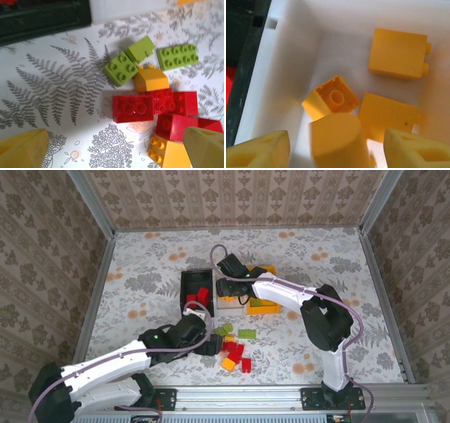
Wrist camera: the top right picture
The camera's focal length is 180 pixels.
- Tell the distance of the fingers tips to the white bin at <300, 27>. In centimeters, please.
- 7.5 centimetres
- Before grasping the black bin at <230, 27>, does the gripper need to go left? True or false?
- true
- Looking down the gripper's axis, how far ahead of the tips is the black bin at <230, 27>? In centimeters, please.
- 12.9 centimetres
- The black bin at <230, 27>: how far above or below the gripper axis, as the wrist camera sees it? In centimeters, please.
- up by 2.9 centimetres
